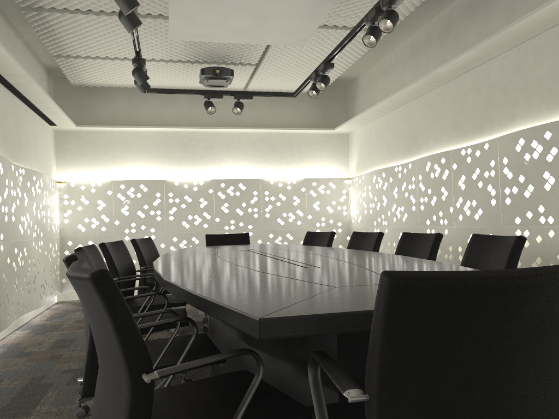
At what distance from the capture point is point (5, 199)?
12.4 ft

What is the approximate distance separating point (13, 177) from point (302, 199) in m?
3.37

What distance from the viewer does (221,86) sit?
4960 mm

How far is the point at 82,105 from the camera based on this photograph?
5836 mm

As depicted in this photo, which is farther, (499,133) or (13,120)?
(13,120)

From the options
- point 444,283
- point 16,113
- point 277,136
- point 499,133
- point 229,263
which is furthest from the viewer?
point 277,136

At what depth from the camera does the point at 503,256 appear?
1.98m

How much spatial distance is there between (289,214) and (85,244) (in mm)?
2515

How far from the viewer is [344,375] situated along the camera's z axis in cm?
87

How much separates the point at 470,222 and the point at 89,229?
4.15 m

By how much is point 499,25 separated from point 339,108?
3113mm

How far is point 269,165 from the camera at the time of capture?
6324mm

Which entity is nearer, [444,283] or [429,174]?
[444,283]

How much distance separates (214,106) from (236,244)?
130 cm

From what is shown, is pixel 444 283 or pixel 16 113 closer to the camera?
pixel 444 283

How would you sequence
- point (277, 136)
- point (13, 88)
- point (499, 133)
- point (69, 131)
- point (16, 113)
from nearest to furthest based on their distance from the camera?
point (499, 133) → point (13, 88) → point (16, 113) → point (69, 131) → point (277, 136)

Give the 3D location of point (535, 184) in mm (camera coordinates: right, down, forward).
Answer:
(1675, -162, 3164)

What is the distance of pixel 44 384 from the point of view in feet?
8.61

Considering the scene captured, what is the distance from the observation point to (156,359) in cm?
155

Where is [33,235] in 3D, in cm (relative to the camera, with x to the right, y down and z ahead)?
(-241, 25, 474)

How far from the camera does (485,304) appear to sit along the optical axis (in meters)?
0.74

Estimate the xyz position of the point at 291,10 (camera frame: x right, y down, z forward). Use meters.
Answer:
(0.07, -1.24, 3.01)

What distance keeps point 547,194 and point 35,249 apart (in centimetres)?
435
